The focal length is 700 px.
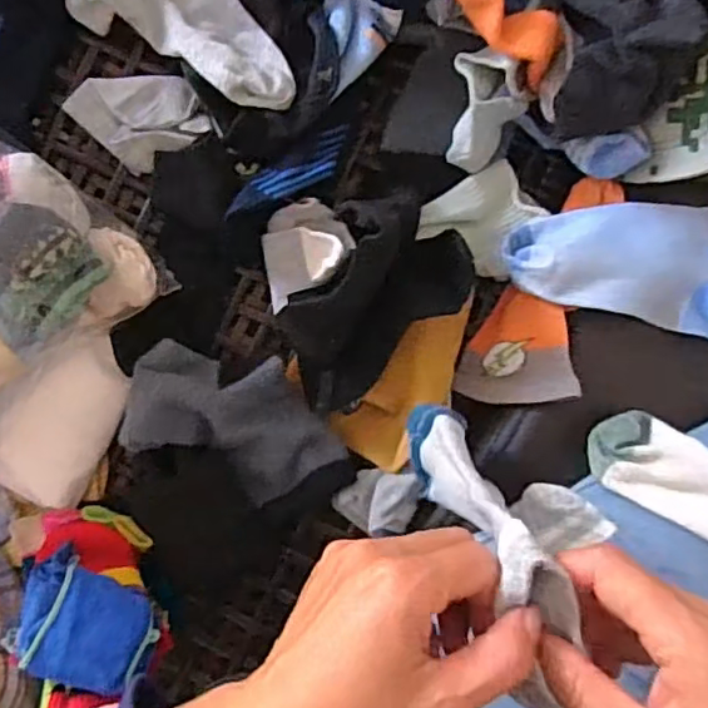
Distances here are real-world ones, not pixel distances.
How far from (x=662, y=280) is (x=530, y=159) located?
0.125 meters

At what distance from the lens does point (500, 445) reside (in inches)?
19.19

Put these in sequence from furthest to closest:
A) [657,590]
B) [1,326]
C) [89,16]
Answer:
1. [89,16]
2. [1,326]
3. [657,590]

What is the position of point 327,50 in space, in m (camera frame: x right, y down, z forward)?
(-0.020, -0.210, 0.474)

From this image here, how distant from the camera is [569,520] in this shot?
418 mm

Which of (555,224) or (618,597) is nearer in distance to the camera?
(618,597)

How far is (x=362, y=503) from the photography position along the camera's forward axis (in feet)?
1.619

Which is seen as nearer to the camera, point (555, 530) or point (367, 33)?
point (555, 530)

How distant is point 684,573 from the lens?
0.405 metres

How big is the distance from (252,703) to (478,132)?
36.1 centimetres

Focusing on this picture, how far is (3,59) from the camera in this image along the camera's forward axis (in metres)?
0.461

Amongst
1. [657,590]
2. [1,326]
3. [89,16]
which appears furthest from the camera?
[89,16]

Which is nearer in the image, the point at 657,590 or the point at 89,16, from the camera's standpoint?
the point at 657,590

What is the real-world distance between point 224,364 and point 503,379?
196 millimetres

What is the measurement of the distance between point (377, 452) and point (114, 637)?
21.0 centimetres

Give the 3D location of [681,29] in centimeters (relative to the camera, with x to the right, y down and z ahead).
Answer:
(17.0, -17.5, 40.0)

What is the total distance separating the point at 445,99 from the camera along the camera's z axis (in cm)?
50.5

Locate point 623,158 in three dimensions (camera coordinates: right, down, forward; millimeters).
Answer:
(157, -119, 450)

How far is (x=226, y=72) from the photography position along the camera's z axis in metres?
0.452

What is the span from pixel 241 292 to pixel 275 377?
0.073 meters

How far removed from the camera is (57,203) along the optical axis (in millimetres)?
429

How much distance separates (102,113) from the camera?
487 millimetres

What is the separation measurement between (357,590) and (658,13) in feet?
1.135
